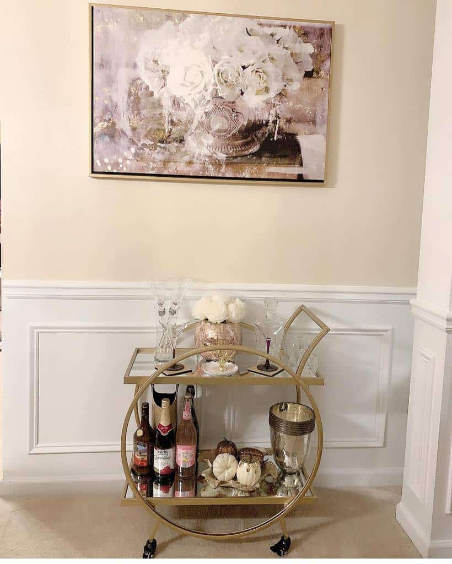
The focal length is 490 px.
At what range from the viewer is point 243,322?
2246 mm

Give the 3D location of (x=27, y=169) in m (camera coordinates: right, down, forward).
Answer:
(-0.86, -0.49, 2.12)

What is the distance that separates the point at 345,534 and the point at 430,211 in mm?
1368

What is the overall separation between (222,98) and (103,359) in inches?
50.5

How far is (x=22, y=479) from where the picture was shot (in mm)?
2254

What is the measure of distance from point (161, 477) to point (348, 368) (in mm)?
1003

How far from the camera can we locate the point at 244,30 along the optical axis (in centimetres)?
208

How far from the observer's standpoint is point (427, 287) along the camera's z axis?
6.45 feet

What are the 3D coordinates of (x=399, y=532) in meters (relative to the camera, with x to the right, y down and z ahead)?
(0.73, 1.05, 2.05)

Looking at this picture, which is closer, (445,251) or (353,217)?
(445,251)

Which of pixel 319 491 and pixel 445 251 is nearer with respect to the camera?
pixel 445 251

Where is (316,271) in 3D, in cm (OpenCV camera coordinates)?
(42, -5, 228)

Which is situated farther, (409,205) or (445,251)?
(409,205)

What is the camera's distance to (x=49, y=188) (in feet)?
7.01

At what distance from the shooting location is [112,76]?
207 centimetres

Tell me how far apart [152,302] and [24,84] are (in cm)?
108

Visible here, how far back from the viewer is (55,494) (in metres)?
2.27

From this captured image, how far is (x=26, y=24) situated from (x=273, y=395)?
6.42ft

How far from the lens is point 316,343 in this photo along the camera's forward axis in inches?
76.0

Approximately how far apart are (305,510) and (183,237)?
1341mm

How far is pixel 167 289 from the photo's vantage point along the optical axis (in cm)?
222
